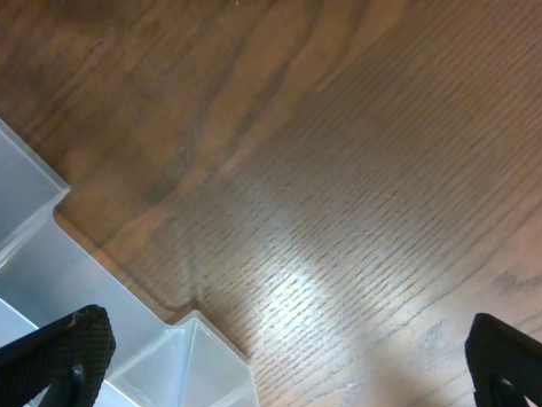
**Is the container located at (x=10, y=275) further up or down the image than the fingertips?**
The container located at (x=10, y=275) is further up in the image.

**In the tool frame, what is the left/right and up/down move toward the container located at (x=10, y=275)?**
Move the gripper 15.8 centimeters left and 5.4 centimeters down.

